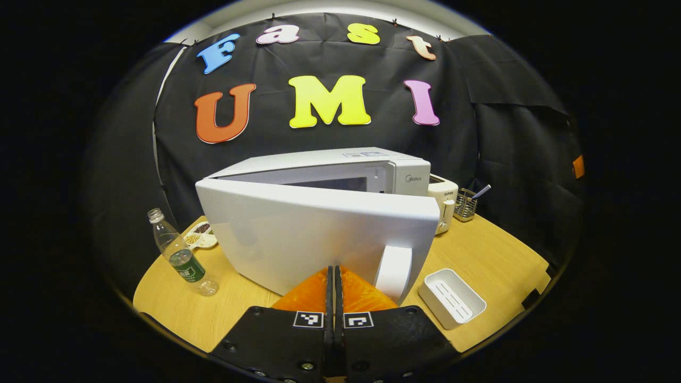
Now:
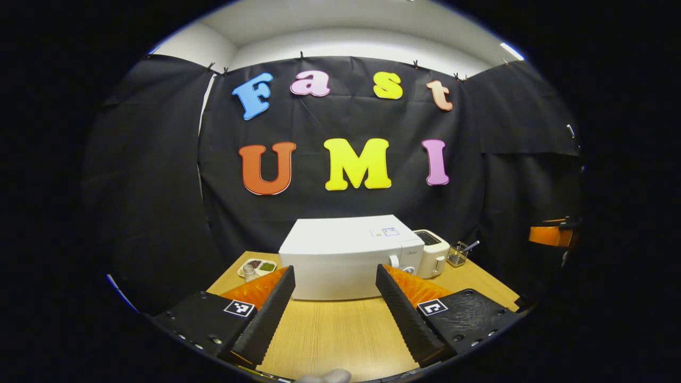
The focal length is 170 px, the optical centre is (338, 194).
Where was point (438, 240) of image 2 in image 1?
[440, 180]
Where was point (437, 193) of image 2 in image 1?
[426, 137]
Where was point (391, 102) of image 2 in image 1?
[367, 47]
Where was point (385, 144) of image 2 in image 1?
[362, 80]
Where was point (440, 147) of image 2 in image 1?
[426, 88]
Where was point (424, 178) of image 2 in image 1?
[410, 117]
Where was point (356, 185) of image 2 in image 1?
[328, 121]
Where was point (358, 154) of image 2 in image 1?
[330, 89]
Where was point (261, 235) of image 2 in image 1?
hidden
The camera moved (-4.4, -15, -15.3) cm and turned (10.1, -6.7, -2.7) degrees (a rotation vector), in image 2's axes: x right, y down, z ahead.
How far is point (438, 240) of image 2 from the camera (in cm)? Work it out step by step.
Match in image 1: (440, 180)
Lens distortion: too large to triangulate
Estimated depth: about 50.7 cm
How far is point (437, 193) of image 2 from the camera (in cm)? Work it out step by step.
Match in image 1: (426, 137)
Lens distortion: too large to triangulate
Estimated depth: about 82.8 cm
